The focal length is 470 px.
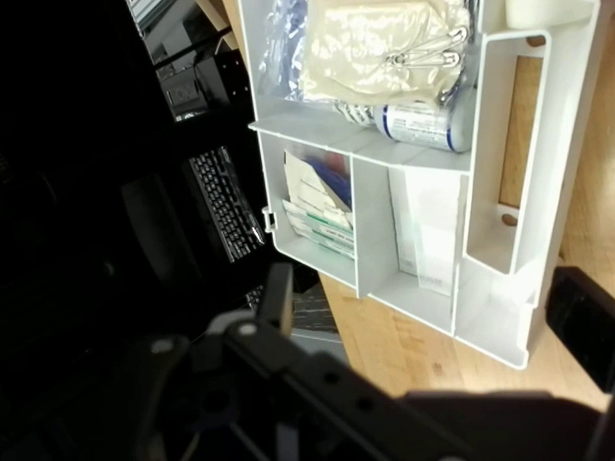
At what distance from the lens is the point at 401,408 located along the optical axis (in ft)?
0.270

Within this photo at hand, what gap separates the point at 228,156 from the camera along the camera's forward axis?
0.899 meters

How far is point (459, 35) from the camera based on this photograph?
207mm

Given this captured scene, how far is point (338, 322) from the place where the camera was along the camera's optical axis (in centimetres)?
43.9

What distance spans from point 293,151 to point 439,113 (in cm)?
12.2

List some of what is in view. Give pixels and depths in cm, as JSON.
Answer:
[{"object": "labelled container", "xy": [420, 125], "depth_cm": 23.5}, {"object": "white case", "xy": [375, 218], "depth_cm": 29.2}]

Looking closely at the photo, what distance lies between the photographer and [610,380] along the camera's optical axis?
0.123 metres

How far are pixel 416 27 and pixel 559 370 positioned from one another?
219 millimetres

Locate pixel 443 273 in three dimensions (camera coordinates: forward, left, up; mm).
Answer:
(287, -84, -26)

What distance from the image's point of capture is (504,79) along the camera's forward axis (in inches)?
8.42

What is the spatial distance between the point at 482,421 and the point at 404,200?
0.214 metres

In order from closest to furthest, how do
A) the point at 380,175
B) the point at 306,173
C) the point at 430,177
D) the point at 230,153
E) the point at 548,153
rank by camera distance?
the point at 548,153 → the point at 430,177 → the point at 380,175 → the point at 306,173 → the point at 230,153

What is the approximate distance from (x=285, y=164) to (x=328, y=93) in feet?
0.264

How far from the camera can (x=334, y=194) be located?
0.992ft

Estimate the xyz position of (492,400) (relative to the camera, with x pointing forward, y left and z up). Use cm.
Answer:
(9.2, -3.7, -3.4)

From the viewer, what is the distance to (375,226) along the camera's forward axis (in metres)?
0.294

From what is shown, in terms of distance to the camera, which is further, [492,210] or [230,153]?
[230,153]

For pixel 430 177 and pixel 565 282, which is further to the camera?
pixel 430 177
